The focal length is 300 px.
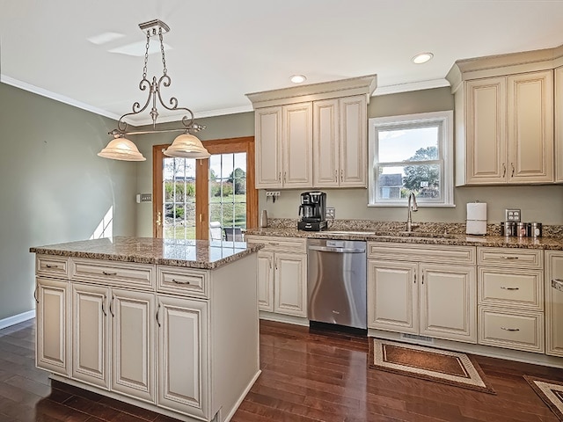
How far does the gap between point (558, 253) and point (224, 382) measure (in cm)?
261

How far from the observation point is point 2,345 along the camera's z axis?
106 inches

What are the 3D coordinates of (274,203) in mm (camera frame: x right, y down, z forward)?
(-98, -98, 3975)

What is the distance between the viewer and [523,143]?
2.71 meters

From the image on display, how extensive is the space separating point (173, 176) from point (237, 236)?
1.42 m

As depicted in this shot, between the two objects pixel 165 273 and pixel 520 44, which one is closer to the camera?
pixel 165 273

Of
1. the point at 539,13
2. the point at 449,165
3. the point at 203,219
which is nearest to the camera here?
the point at 539,13

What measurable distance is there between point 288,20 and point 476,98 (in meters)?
1.92

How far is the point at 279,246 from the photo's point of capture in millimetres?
3258

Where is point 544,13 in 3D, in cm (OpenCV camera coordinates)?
(179, -135, 208)

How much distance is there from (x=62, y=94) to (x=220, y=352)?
11.9ft

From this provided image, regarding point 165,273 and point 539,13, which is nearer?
point 165,273

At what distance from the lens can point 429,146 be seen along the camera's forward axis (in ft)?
11.0

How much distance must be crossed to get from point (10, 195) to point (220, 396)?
124 inches

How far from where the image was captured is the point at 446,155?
128 inches

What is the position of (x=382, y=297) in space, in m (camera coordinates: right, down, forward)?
(0.95, 0.82, 2.87)

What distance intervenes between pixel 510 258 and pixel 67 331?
3.32 meters

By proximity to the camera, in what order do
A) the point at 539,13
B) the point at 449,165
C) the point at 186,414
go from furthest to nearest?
the point at 449,165
the point at 539,13
the point at 186,414

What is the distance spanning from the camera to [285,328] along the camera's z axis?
316 cm

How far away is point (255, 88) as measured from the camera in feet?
11.4

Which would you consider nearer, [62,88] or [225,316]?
[225,316]

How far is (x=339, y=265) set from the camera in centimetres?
299

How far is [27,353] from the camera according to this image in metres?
2.58
